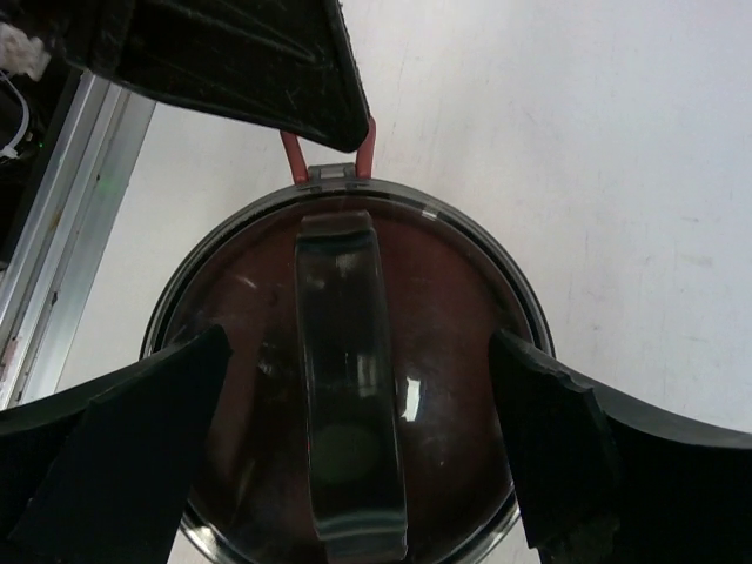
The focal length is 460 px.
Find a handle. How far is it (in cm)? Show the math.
Location: (347, 388)
Edges: (307, 391), (395, 385)
Size in the image = √((395 − 307)² + (391 − 385)²) = 88 px
Real size ≈ 2.3 cm
Distance = focal length × real size / size in the image = 460 × 2.3 / 88 = 12.0 cm
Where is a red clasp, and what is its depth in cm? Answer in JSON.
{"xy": [366, 156], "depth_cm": 17.7}
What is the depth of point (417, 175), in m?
0.336
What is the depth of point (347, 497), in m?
0.112
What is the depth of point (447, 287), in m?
0.161
